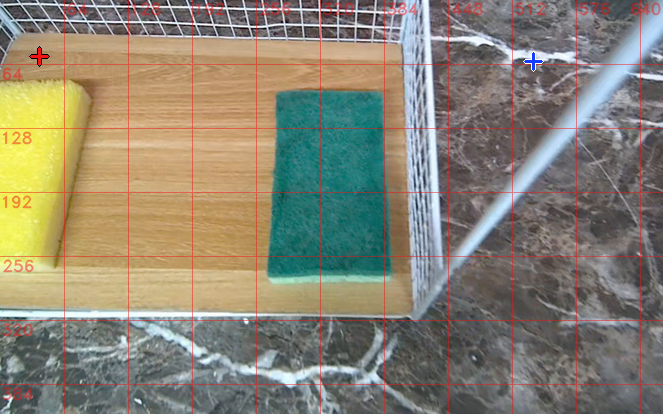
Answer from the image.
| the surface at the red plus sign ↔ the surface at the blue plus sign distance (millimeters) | 377 |
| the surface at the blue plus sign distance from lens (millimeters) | 317 |
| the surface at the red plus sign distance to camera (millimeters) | 312 |
